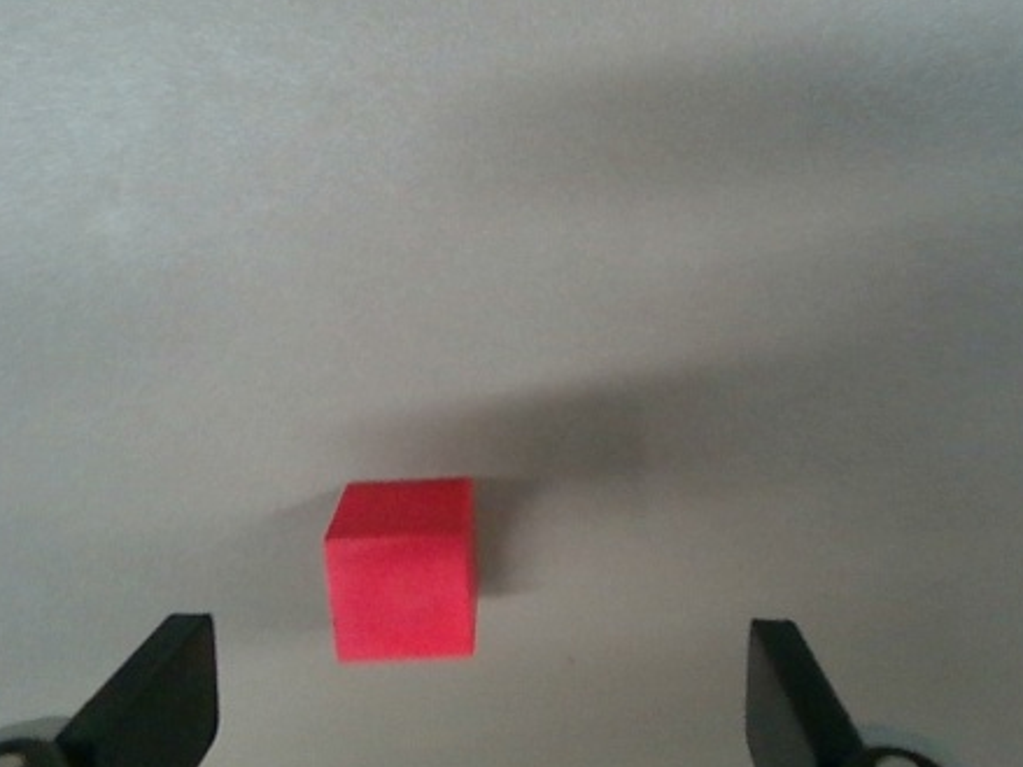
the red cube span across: 3.4 cm
